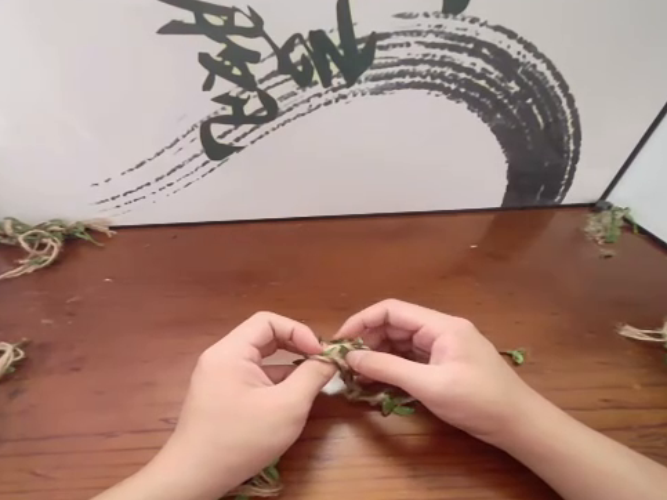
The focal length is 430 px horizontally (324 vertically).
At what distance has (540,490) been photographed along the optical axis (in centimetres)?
22.7

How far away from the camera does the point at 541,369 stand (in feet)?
1.030

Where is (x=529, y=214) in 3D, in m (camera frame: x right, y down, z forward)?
(0.234, -0.050, 0.572)

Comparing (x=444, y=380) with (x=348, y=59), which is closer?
(x=444, y=380)

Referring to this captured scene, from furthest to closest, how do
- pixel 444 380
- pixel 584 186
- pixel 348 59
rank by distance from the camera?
1. pixel 584 186
2. pixel 348 59
3. pixel 444 380

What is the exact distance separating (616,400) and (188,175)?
0.456m

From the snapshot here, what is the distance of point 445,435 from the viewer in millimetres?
262

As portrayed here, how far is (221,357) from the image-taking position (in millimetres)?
222

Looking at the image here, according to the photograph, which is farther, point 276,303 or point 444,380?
point 276,303

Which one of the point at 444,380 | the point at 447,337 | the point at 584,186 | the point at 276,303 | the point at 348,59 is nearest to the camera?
the point at 444,380

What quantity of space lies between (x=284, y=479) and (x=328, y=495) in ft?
0.093

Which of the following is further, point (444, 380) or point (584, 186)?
point (584, 186)

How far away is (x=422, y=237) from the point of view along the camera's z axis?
19.67 inches

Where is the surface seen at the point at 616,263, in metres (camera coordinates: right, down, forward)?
(0.280, 0.023, 0.464)

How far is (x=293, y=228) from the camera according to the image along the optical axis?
0.507 meters

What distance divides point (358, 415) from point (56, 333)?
10.42 inches

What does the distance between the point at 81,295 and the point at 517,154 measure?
47.7 cm

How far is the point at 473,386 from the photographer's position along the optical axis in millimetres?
215

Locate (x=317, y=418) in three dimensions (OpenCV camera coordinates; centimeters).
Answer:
(-1.0, 15.6, 27.7)

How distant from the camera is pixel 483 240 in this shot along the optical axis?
500 mm

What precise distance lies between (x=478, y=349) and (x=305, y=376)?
9.8 cm

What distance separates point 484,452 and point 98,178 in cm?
47.9

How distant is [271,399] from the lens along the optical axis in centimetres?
20.6
